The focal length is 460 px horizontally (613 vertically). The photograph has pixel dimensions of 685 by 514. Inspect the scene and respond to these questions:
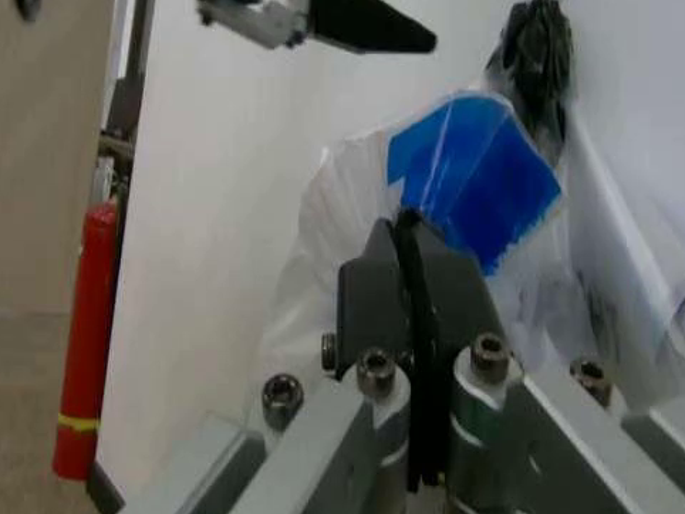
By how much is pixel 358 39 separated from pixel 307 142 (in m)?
0.343

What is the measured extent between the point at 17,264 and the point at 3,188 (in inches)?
9.67

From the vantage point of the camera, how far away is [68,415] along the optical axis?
38.15 inches

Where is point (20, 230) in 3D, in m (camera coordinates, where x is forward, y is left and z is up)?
(1.935, 1.354, 0.083)

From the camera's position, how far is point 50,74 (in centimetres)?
194.2

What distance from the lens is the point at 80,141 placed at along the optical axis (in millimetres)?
2044

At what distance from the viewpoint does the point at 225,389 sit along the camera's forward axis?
2.091 ft

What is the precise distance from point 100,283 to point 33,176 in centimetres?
129.5

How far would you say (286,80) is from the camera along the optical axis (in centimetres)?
61.0

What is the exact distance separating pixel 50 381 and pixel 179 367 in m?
0.932

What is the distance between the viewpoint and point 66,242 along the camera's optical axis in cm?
206.0

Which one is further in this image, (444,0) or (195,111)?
(195,111)

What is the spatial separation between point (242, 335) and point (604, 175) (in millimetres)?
458

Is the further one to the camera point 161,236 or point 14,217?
point 14,217

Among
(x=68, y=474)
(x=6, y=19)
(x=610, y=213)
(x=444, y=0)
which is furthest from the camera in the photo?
(x=6, y=19)

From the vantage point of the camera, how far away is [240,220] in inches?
25.59

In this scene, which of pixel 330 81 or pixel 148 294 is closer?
pixel 330 81

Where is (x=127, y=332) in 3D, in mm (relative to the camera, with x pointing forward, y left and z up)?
(877, 408, -107)

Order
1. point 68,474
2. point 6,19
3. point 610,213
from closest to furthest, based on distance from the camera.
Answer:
point 610,213 → point 68,474 → point 6,19

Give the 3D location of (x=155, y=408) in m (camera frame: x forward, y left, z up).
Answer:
(0.773, 0.312, -0.188)

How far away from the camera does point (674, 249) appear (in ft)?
0.913

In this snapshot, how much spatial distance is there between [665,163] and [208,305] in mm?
575

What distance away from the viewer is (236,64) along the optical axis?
698 mm
